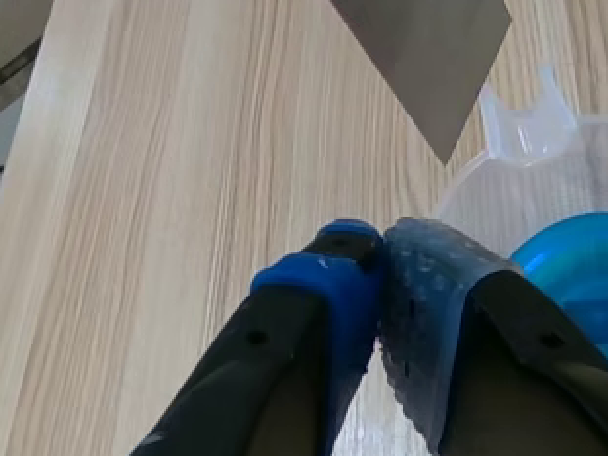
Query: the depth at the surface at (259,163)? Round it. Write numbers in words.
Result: forty-five centimetres
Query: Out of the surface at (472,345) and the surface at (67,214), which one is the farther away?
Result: the surface at (67,214)
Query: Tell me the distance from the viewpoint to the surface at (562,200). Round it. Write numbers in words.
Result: twenty-nine centimetres
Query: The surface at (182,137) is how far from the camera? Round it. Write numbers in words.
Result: forty-nine centimetres
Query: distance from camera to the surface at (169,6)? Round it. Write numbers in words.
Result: fifty-seven centimetres
